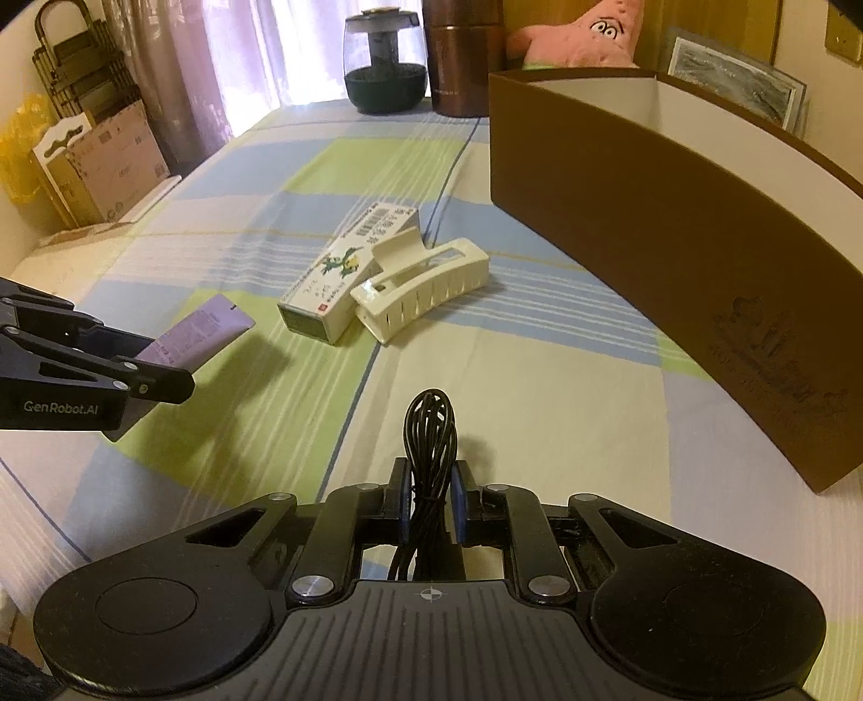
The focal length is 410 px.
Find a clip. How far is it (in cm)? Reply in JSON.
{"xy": [418, 278], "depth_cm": 23.1}
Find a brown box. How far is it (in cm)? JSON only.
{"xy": [696, 207], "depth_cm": 15.9}
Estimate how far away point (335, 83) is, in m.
1.239
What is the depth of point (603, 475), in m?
0.180
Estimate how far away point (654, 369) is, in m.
0.212
